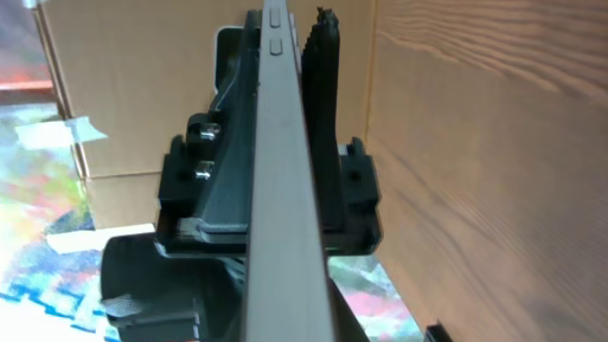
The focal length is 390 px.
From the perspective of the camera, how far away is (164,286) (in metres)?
0.22

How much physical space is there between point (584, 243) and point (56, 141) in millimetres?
826

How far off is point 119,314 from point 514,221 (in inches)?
15.28

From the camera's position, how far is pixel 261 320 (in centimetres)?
6.7

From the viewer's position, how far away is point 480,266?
1.586ft

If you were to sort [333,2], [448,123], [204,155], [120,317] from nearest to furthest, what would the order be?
[204,155], [120,317], [448,123], [333,2]

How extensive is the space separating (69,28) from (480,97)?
0.67m

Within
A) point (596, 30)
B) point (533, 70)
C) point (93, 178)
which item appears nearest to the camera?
point (596, 30)

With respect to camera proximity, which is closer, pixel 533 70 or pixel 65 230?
pixel 533 70

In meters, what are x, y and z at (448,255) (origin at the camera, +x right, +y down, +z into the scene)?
(0.203, 0.119, 0.555)

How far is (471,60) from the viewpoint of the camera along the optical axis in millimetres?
463

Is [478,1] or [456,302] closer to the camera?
[478,1]

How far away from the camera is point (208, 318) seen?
0.22m

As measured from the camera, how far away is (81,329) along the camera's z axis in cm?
90.9

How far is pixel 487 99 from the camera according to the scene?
441mm

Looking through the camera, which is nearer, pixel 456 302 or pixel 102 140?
pixel 456 302

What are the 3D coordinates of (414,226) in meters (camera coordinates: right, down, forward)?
(0.182, 0.093, 0.651)

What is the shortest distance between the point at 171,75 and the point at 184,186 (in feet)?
1.98

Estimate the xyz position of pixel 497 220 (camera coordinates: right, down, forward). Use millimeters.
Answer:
(217, 56, 446)

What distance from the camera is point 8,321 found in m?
0.86

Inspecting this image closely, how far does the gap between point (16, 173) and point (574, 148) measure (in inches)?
35.23

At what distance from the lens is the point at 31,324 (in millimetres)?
875

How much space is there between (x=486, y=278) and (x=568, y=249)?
0.14 m
